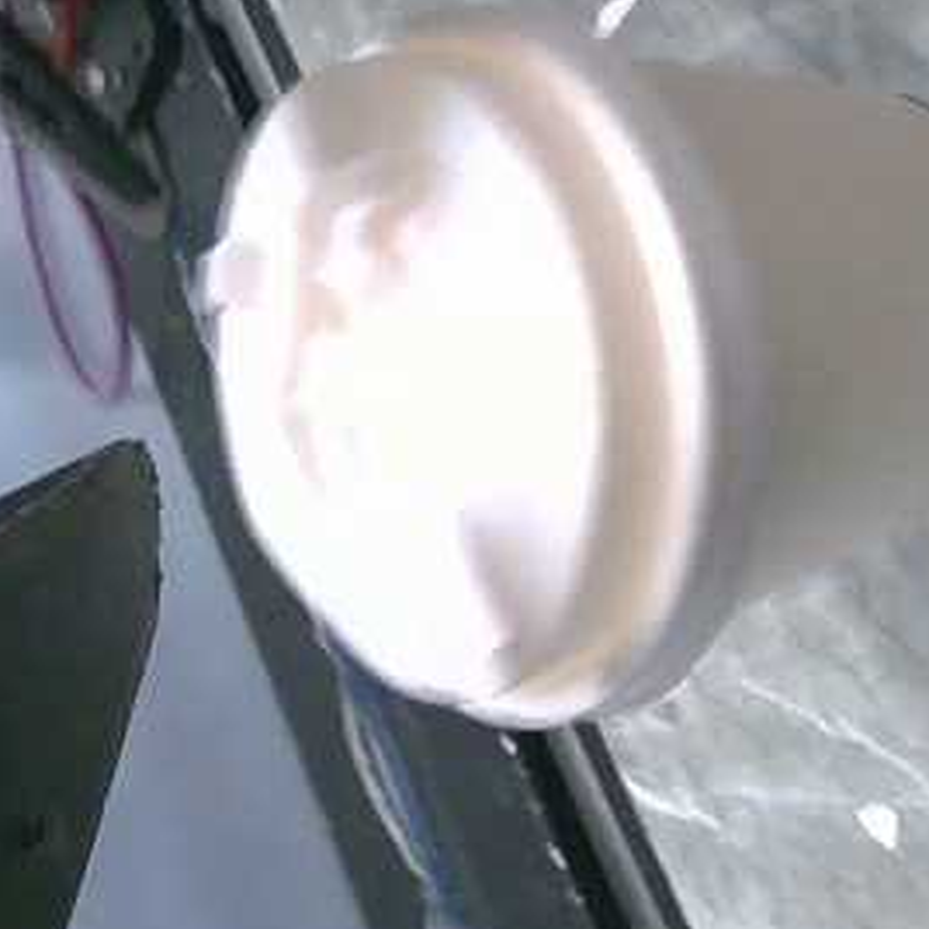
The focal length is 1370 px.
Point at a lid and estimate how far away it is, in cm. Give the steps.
Location: (403, 299)
Opposite edges: (356, 59), (471, 697)
Size in pixels = √((471 - 356)² + (697 - 59)²) = 648 px
True size ≈ 7.6 cm
Depth = focal length · true size / size in pixels = 1370 · 7.6 / 648 = 16.1 cm
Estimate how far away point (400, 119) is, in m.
0.157
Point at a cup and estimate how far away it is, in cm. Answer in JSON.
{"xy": [601, 341], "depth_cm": 13.7}
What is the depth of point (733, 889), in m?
0.306
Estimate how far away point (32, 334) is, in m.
0.614
